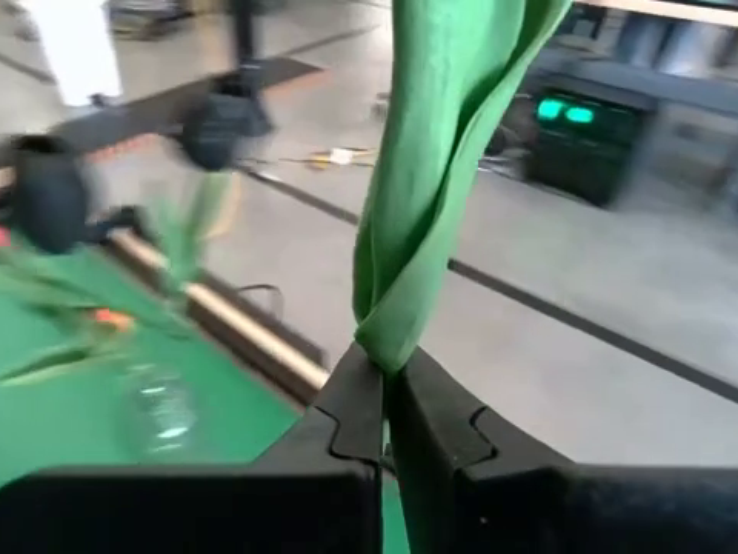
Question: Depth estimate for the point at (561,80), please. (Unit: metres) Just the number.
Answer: 2.58

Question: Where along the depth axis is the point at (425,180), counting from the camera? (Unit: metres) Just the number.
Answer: 0.08

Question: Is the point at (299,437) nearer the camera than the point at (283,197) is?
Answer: Yes.

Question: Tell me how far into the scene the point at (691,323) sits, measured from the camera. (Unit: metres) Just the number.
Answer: 1.94

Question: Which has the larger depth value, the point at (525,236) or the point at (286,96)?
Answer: point at (286,96)

